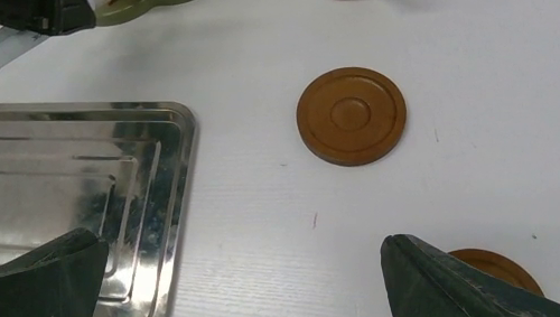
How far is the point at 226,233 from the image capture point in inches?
18.52

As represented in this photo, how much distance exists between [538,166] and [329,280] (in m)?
0.220

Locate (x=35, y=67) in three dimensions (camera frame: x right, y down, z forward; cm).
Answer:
(-30.9, -11.5, 59.3)

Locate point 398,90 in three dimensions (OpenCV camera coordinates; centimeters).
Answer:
(11.8, -6.8, 49.8)

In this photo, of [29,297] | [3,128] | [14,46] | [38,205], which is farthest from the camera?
[3,128]

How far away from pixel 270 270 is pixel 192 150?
0.153 m

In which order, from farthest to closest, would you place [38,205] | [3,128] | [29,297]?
[3,128]
[38,205]
[29,297]

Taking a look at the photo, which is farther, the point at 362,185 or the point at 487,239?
the point at 362,185

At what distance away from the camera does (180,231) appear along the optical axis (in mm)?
476

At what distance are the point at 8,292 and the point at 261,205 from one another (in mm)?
391

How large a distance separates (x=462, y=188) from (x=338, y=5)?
0.829 ft

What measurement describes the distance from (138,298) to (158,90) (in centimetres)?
23.6

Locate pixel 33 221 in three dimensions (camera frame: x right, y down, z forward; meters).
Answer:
(-0.267, 0.068, 0.503)

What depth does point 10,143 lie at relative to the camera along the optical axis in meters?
0.548

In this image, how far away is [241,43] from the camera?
56.4cm

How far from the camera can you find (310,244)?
455mm

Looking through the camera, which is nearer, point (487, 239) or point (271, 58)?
point (487, 239)

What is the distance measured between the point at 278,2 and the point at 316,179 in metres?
0.232

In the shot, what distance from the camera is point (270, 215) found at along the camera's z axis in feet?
1.547

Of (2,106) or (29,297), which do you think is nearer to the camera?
(29,297)

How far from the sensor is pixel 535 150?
0.465 metres

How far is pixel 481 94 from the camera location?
1.627 ft

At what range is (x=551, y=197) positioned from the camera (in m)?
0.445
